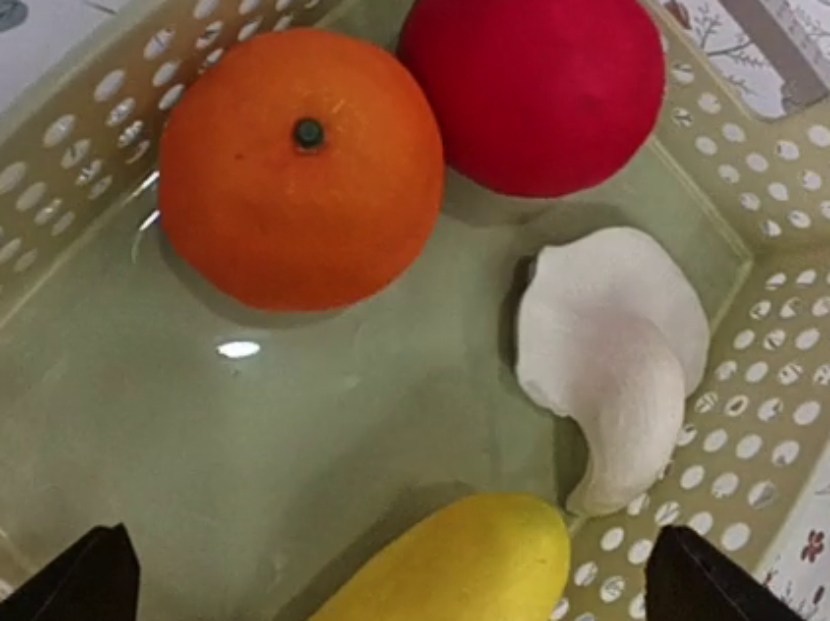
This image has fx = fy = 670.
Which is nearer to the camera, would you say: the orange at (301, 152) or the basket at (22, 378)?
the orange
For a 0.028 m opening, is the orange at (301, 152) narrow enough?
No
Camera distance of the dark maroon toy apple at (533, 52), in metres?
The dark maroon toy apple at (533, 52) sits about 0.163 m away.
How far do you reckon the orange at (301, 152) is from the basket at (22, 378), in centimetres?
approx 11.8 cm
